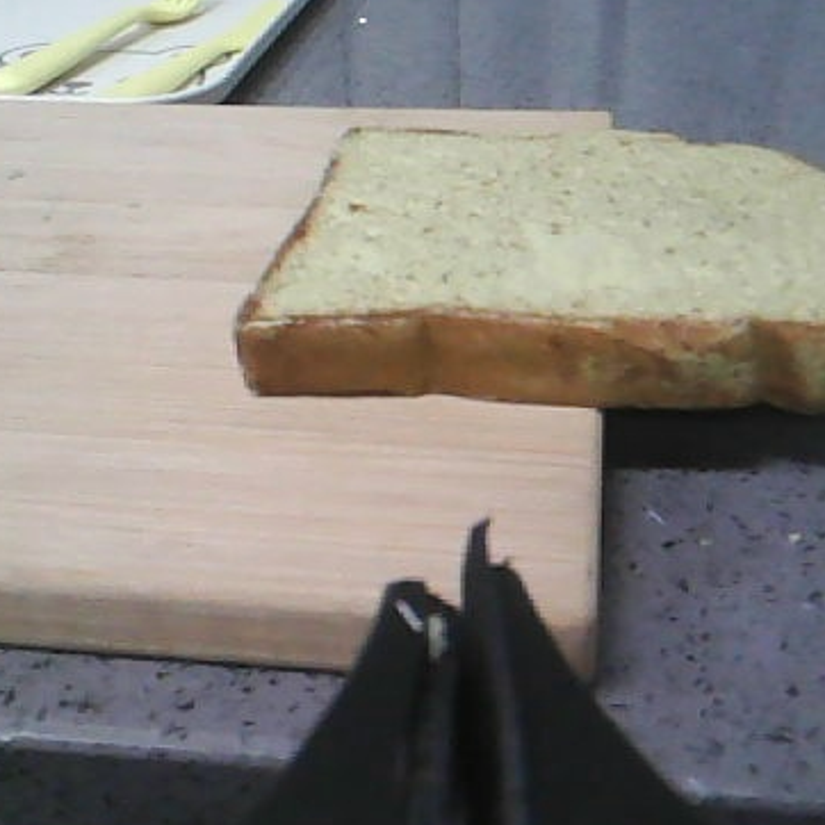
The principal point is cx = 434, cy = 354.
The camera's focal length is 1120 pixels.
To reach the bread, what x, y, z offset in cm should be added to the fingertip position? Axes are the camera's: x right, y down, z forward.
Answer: (3.6, -5.1, 13.4)
